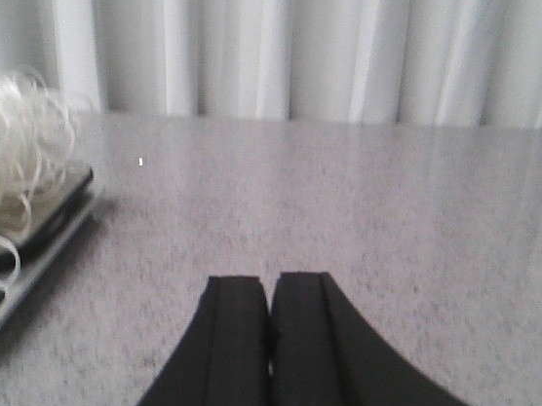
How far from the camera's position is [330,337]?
8.8 centimetres

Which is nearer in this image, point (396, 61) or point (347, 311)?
point (347, 311)

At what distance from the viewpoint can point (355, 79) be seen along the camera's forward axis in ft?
2.253

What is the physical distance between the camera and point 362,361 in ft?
0.252

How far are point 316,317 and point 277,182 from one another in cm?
37.8

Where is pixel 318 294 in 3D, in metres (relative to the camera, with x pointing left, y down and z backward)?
(-0.010, 0.019, -0.102)

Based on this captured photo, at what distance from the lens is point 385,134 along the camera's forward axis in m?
0.641

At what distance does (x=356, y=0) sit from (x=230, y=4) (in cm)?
17.3

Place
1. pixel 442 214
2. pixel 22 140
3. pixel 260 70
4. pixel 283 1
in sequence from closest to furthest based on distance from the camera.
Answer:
pixel 22 140 < pixel 442 214 < pixel 283 1 < pixel 260 70

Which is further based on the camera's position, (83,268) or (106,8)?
(106,8)

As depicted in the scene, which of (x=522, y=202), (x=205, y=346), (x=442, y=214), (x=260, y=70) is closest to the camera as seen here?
(x=205, y=346)

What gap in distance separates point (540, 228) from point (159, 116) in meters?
0.495

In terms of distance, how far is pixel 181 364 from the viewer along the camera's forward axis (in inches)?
3.07

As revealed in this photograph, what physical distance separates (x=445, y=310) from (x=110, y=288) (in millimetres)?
202

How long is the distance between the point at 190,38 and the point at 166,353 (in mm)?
521

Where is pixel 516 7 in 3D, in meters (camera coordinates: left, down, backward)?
(-0.324, -0.260, -0.638)

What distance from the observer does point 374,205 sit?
428mm

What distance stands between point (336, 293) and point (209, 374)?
0.111 ft

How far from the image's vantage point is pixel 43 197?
32.7 cm

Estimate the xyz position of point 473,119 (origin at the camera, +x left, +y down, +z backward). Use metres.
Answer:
(-0.291, -0.121, -0.700)

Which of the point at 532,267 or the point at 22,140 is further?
the point at 532,267

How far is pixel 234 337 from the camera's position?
0.282ft

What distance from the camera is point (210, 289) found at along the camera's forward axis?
0.334ft
